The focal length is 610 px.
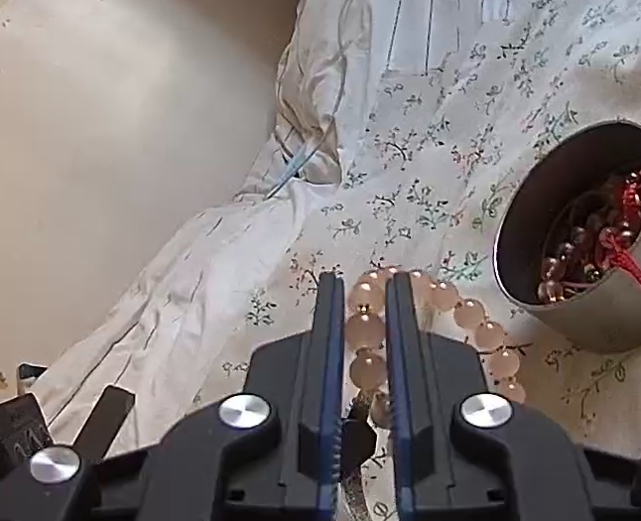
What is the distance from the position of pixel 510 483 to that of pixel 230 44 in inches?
44.35

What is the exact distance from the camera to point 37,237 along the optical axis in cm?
88.9

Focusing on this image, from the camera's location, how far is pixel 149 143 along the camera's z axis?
99.2 centimetres

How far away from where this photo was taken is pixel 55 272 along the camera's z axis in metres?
0.889

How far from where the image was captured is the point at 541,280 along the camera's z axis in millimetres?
293

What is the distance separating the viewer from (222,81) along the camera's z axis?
106.7cm

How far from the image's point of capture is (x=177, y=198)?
38.89 inches

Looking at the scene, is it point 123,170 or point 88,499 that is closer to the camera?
point 88,499

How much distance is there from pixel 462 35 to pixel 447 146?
0.233 meters

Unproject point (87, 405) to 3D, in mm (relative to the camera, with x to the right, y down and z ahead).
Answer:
(-262, 172, 648)

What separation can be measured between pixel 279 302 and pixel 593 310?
39.1 centimetres

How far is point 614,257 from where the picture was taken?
22.9 cm

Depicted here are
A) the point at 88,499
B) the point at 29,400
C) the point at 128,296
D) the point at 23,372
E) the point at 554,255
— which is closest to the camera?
the point at 88,499

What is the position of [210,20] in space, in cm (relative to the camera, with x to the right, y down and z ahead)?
(-21.5, -45.0, 108.8)

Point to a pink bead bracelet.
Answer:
[461,318]

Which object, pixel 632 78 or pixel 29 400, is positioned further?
pixel 632 78

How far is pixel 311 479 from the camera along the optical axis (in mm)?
76

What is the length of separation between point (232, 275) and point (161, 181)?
0.397m
